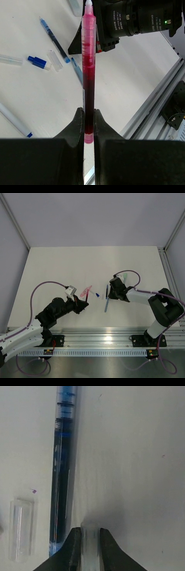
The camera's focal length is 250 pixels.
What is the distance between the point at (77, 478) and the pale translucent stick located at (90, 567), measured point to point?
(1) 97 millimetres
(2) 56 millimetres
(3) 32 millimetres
(2)
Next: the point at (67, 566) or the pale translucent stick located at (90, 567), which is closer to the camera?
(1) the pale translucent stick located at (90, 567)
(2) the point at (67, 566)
(2)
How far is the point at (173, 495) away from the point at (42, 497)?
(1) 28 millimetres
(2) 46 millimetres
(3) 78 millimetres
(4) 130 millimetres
(3)
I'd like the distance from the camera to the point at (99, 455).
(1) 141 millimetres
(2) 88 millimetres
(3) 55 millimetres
(1)
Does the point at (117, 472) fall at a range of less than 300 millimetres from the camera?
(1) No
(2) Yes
(2)
